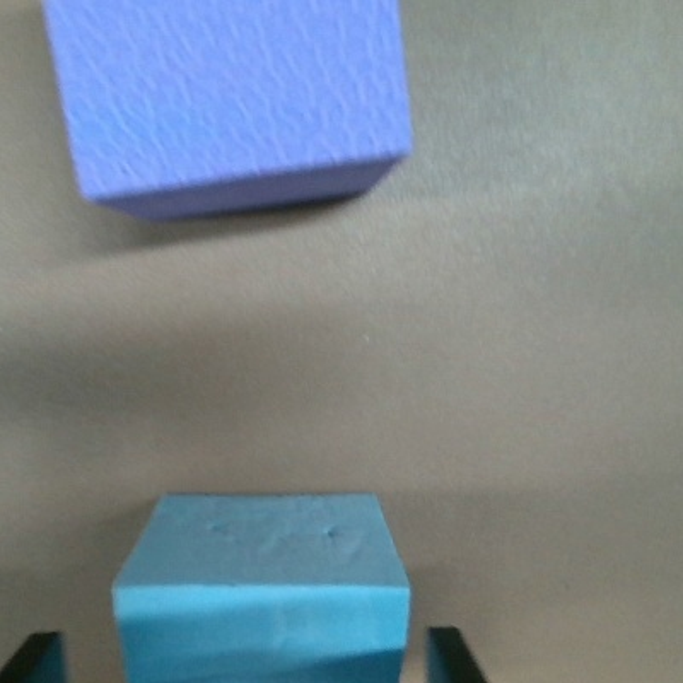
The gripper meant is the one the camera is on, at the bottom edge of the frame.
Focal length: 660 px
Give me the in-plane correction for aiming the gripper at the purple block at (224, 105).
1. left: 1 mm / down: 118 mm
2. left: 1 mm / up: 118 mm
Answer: 2. left: 1 mm / up: 118 mm
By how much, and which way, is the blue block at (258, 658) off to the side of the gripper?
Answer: Right: 4 mm.
